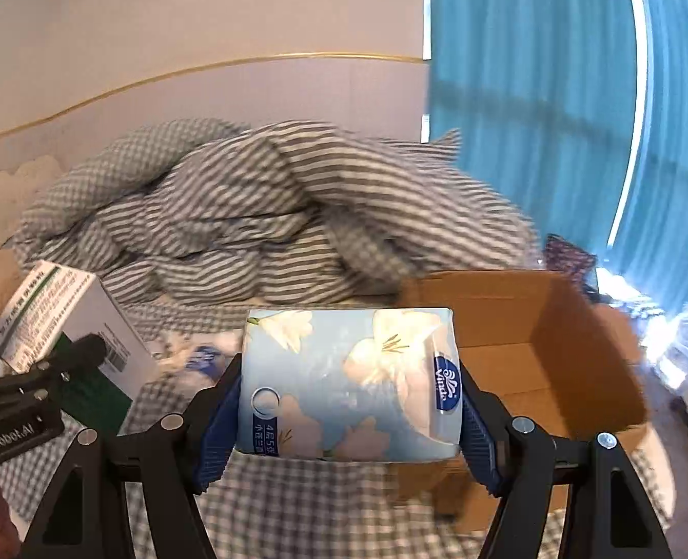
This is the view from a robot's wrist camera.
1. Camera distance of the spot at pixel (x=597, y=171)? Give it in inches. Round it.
57 in.
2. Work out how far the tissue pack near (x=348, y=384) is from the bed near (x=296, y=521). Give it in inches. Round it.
12 in.
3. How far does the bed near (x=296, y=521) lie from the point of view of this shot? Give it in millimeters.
274 mm.
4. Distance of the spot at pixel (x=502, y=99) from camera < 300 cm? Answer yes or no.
Yes.
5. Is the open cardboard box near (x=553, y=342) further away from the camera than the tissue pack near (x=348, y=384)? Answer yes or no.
Yes.
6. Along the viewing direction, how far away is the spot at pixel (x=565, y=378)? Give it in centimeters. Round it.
37 cm.
